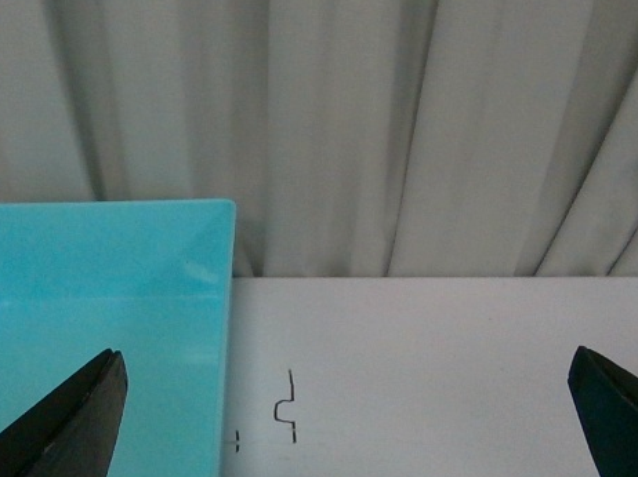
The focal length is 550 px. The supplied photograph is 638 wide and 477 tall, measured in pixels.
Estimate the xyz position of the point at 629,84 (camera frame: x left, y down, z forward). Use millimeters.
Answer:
(-254, -127, 463)

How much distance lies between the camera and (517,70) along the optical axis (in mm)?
440

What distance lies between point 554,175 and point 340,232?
203mm

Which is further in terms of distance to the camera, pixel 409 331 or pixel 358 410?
pixel 409 331

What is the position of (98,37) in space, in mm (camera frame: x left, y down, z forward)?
(173, -158, 421)

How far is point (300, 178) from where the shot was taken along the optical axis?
490 millimetres

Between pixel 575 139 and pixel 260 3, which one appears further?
pixel 575 139

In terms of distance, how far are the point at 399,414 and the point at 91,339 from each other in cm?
26.6

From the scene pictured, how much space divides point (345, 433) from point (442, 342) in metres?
0.137

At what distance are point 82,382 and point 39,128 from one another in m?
0.423

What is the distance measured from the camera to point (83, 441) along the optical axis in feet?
0.265

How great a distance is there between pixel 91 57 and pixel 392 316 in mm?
344

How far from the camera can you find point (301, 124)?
18.07 inches

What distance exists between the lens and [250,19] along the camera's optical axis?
421mm

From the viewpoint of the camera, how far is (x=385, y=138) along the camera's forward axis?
47.3cm

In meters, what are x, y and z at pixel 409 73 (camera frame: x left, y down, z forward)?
(-0.073, -0.135, 0.454)

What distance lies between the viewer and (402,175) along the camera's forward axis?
50.2 centimetres

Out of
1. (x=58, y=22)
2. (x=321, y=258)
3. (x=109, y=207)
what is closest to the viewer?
(x=58, y=22)

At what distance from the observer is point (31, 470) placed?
0.223 feet

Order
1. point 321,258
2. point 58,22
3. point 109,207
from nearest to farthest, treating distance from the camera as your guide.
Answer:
point 58,22
point 109,207
point 321,258

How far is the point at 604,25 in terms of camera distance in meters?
0.445

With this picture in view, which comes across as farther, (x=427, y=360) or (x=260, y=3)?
(x=427, y=360)

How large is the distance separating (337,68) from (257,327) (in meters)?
0.234
